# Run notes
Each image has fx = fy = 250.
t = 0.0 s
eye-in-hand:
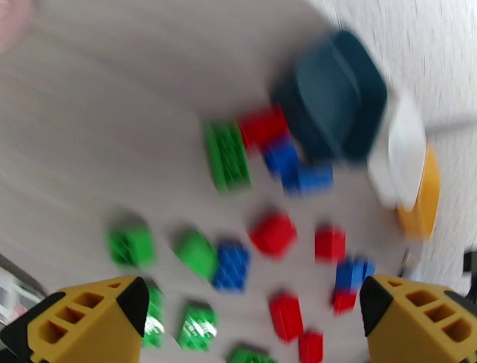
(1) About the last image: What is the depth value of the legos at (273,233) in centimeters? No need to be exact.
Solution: 26
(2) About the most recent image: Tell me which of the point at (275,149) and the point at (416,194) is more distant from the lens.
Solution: point at (416,194)
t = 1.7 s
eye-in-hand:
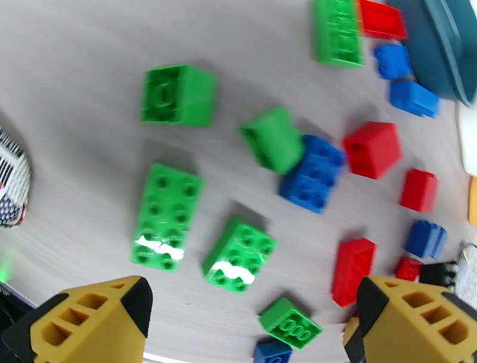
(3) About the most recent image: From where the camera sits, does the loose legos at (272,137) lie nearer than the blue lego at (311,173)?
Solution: yes
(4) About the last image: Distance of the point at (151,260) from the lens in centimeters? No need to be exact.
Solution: 14
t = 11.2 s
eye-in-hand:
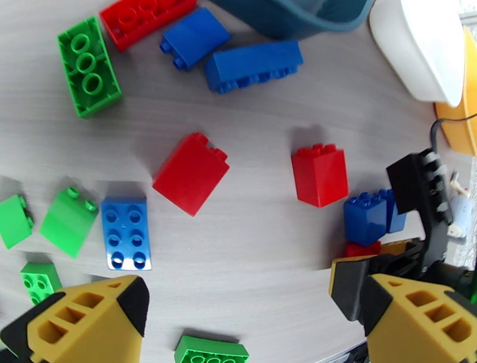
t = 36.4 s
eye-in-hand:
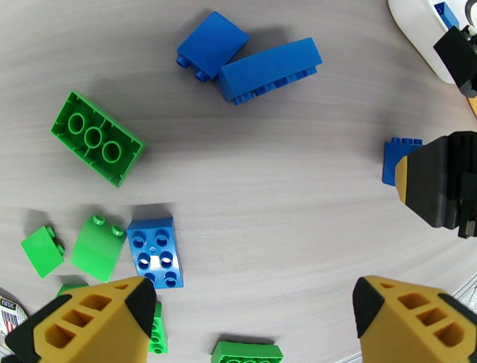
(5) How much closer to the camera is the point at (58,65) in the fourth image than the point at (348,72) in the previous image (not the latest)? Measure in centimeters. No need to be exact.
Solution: 9
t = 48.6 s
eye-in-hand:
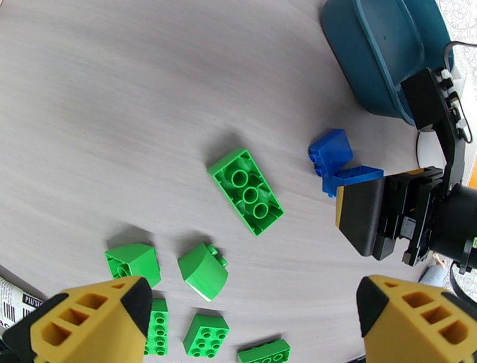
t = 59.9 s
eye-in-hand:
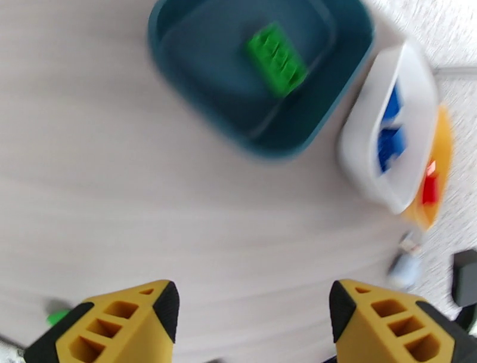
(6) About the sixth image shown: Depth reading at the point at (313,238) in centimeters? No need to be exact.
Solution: 31
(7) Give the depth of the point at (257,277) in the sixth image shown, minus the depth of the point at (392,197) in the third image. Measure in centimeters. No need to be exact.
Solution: 5
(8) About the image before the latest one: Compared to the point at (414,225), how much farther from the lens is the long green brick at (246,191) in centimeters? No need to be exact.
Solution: 6
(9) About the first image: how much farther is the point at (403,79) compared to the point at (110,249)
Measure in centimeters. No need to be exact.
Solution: 38
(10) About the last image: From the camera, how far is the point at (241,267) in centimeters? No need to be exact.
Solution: 26
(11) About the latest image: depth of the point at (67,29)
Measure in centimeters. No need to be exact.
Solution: 15
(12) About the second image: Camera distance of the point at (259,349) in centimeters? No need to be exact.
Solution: 20
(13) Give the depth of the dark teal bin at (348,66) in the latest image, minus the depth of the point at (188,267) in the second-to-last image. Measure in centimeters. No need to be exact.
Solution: 5
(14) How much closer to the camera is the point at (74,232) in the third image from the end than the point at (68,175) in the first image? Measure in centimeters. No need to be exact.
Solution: 3
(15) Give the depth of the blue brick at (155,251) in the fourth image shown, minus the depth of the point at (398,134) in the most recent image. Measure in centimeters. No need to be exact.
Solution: -17
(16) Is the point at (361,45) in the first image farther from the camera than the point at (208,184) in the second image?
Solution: yes
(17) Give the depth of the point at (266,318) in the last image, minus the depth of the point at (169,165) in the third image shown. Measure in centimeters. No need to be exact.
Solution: 16
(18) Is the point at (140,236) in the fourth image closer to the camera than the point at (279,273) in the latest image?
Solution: yes
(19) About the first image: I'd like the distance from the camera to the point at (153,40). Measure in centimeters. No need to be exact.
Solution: 24
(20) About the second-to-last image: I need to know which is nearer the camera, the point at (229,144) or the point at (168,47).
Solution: point at (168,47)
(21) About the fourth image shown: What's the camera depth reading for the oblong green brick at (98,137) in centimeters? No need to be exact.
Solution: 14
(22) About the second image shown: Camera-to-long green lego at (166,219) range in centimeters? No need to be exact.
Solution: 14
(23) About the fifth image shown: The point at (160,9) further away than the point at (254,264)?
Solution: no
